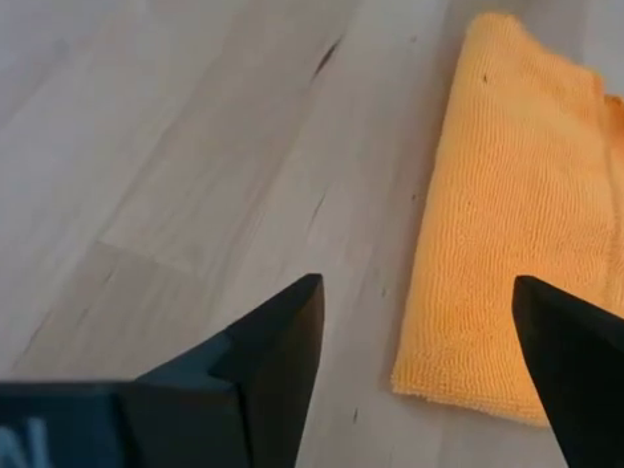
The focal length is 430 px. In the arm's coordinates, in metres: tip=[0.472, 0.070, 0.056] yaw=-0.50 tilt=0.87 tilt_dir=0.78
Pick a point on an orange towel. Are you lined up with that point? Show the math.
Orange towel: at (584, 198)
Going straight down, the gripper lands at: (346, 347)
Error right in the image: about 0.107 m
Error up in the image: about 0.072 m
Image right, in the arm's axes = (cos(yaw), sin(yaw)) = (cos(-0.50), sin(-0.50)) = (0.878, -0.479)
Image up, in the arm's axes = (-sin(yaw), cos(yaw)) = (0.479, 0.878)
Move = error right * image right + error up * image up = 0.107 * (0.878, -0.479) + 0.072 * (0.479, 0.878) = (0.128, 0.012) m
Target = tip + move = (0.472, 0.070) + (0.128, 0.012) = (0.600, 0.082) m
Length of the move = sqrt(0.128^2 + 0.012^2) = 0.129 m
Lined up (within 0.02 m)? 0.129 >= 0.02, so no
